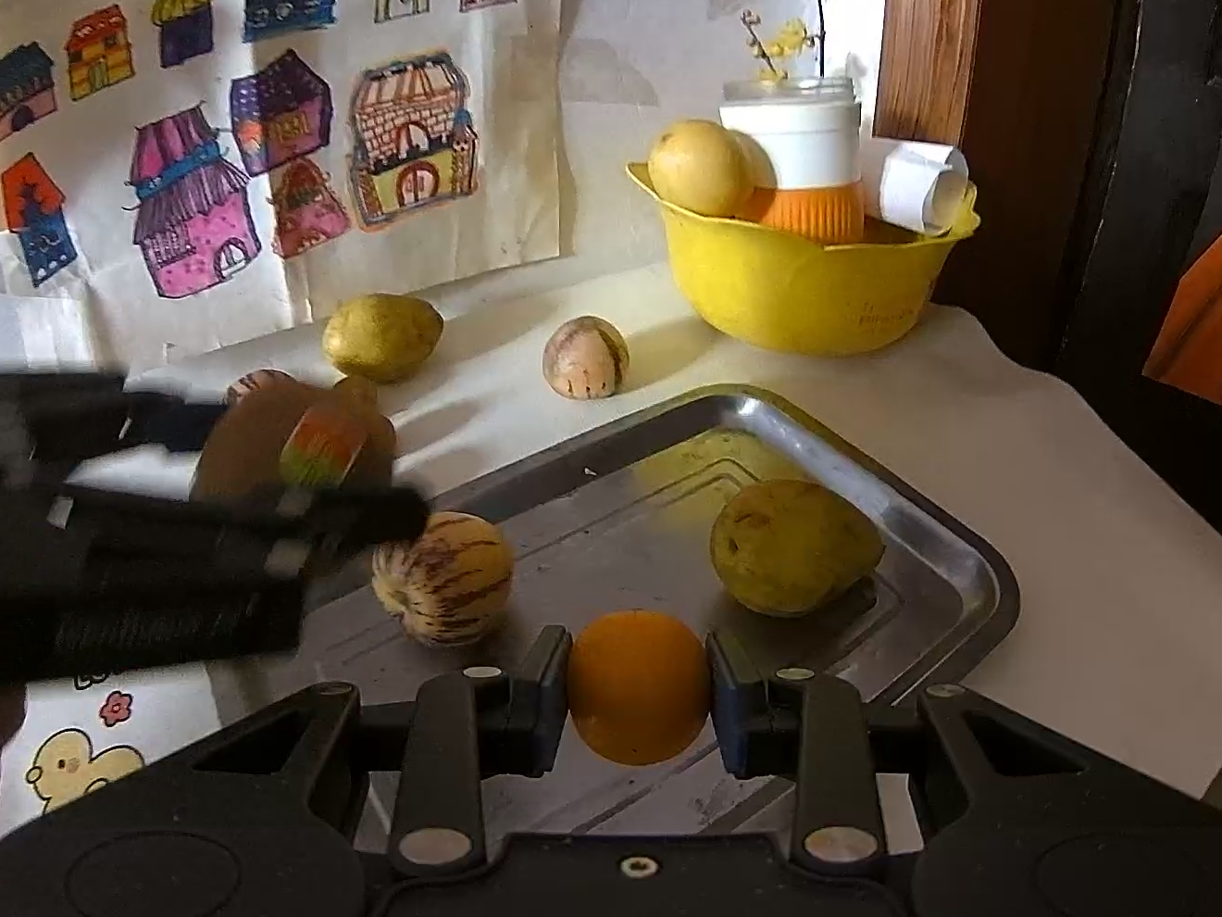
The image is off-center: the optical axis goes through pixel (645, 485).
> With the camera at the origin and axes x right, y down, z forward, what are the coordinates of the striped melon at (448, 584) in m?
(-0.067, 0.037, 0.235)
